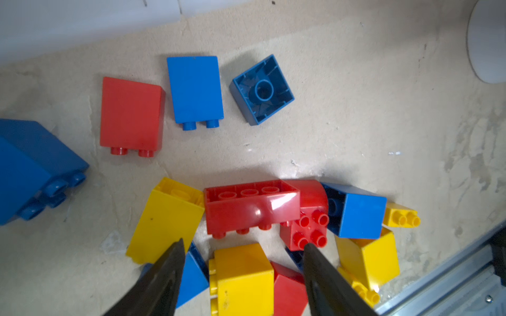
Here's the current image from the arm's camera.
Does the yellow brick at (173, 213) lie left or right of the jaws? left
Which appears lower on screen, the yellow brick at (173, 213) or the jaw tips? the jaw tips
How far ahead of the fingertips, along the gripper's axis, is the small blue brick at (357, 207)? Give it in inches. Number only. 1.5
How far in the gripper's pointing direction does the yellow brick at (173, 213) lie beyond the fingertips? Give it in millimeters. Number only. 17
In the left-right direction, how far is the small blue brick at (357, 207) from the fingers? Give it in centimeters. right 8.6
